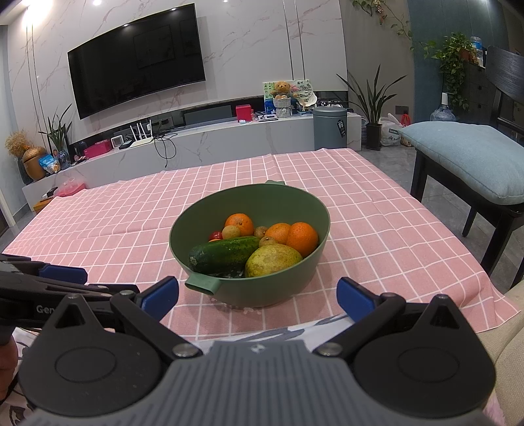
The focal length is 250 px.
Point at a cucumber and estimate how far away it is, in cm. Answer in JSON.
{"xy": [226, 254], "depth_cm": 27.8}
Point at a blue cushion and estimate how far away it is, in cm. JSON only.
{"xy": [465, 154], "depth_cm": 40.3}
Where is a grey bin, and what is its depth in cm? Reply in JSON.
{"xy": [329, 128], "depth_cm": 155.6}
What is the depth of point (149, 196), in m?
0.602
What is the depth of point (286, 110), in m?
1.809
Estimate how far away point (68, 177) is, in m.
1.783
